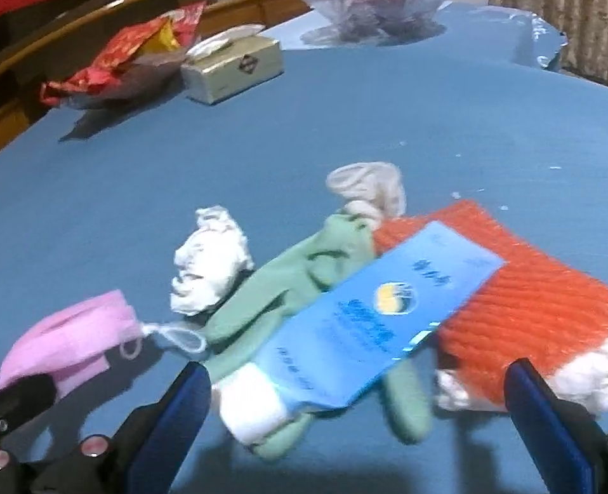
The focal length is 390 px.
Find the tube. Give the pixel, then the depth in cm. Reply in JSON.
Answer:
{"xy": [377, 317], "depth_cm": 15.5}

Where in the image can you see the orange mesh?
(535, 311)

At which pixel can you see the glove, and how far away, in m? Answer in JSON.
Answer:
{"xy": [282, 292], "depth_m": 0.190}

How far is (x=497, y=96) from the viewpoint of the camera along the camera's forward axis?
337 millimetres

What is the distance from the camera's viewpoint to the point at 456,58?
0.423 m

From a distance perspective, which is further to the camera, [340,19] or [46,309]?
[340,19]

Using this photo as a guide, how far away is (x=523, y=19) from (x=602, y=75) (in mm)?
1457

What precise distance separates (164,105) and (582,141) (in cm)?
53.2

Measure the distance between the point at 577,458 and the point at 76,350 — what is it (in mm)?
185

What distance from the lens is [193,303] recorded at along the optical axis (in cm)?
19.4

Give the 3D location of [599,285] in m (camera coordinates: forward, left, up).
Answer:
(0.121, -0.115, -0.015)

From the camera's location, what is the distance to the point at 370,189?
21.1cm

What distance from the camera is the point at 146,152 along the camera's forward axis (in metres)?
0.409

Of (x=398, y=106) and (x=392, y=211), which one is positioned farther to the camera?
(x=398, y=106)

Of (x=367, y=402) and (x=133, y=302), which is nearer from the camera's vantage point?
(x=367, y=402)

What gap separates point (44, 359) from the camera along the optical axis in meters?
0.143

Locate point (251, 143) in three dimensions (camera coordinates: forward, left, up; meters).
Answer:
(0.359, 0.051, 0.097)

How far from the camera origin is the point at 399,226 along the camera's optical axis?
19.8 cm

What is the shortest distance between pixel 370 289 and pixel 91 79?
0.550 meters

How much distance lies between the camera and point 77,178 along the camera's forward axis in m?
0.415
